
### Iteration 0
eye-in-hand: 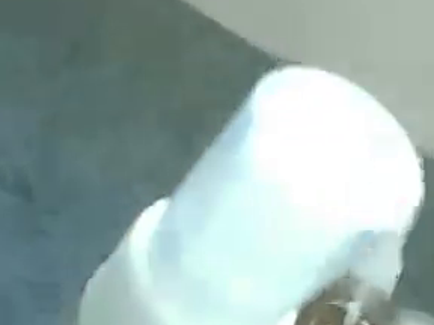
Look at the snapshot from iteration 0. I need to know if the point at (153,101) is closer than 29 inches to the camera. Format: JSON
{"estimate": true}

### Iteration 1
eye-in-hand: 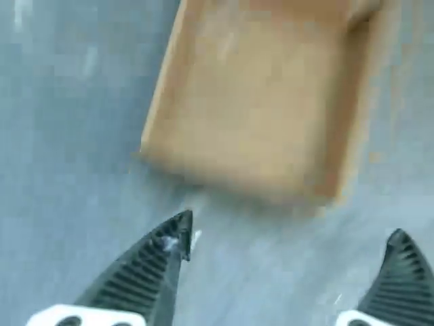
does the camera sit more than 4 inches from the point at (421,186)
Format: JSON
{"estimate": true}
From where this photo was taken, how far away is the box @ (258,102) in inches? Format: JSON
{"estimate_in": 10.3}
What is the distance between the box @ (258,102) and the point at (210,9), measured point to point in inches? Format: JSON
{"estimate_in": 3.5}

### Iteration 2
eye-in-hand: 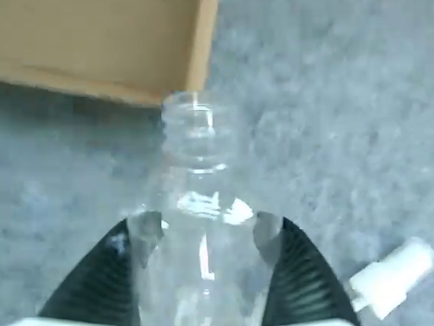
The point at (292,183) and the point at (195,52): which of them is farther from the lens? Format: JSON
{"estimate": "point at (292,183)"}
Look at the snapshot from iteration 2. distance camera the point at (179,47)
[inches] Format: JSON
{"estimate_in": 6.2}
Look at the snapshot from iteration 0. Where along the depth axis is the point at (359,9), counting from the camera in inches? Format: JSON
{"estimate_in": 16.7}
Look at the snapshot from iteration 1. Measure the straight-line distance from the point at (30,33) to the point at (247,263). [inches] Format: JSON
{"estimate_in": 10.6}
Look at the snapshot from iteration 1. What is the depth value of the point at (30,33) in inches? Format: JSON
{"estimate_in": 10.4}
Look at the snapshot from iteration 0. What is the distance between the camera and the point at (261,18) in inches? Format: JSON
{"estimate_in": 18.4}
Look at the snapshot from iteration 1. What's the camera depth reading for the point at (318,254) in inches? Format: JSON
{"estimate_in": 9.8}
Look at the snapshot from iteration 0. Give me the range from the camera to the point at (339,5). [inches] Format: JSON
{"estimate_in": 17.0}
